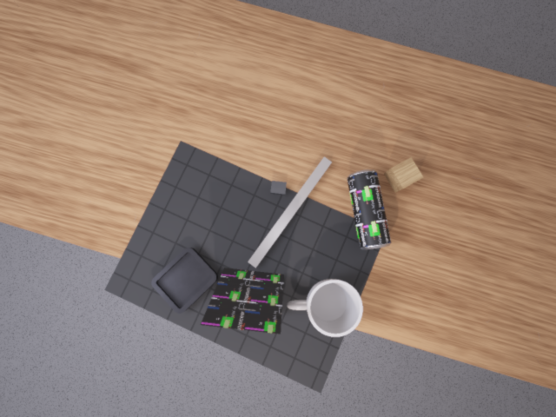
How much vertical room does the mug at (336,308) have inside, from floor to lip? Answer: ~0.068 meters.
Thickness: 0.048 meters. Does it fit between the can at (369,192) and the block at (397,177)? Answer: No.
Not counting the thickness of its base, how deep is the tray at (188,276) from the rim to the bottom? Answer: ~0.008 meters.
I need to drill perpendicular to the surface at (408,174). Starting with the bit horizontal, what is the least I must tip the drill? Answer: ~90 deg.
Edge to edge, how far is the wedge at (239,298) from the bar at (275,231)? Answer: ~0.006 meters.
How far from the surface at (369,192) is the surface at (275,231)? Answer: ~0.175 meters.
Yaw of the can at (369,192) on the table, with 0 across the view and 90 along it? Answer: ~81 deg.
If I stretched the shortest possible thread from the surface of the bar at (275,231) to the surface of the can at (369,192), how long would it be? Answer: ~0.040 meters.
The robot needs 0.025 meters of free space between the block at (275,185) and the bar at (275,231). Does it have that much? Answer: No.
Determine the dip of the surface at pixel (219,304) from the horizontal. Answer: ~65 deg.
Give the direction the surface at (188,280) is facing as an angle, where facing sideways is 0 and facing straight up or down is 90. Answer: ~90 deg.
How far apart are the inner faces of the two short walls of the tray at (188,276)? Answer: ~0.078 meters.
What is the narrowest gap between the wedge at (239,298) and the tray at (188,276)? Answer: ~0.009 meters.
